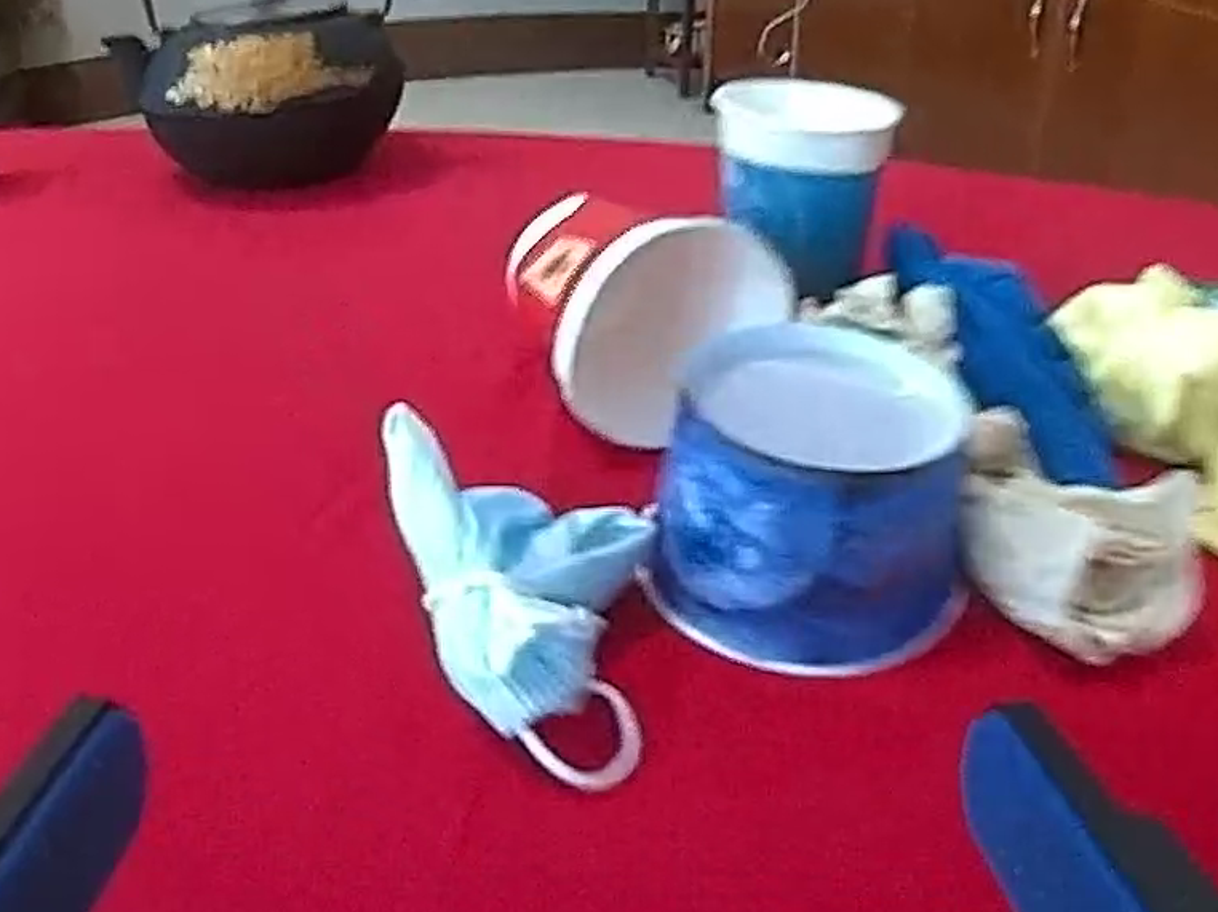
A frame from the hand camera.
Prompt: If each half of the frame held a separate inventory, which half's inventory, right or left, would contain the black teapot?
Response: left

Prompt: Which is nearer the right edge of the frame, the black teapot or the tipped red-and-white cup?
Response: the tipped red-and-white cup

Prompt: Starting a slow upward pan at the bottom of the picture, which would a viewer see before the other: the black teapot or the tipped red-and-white cup?
Response: the tipped red-and-white cup

Prompt: Pulling the blue paper bowl at x=808, y=513 toward the side edge of the photo it's farthest from: left or right?
Response: left

Prompt: Which of the tipped red-and-white cup or the black teapot could the wrist camera touch with a longer straight move?
Response: the black teapot

Prompt: First claim: the tipped red-and-white cup is not nearer the camera than the black teapot. Second claim: the black teapot is not nearer the camera than the tipped red-and-white cup. Which is accurate, the first claim or the second claim?
Response: the second claim

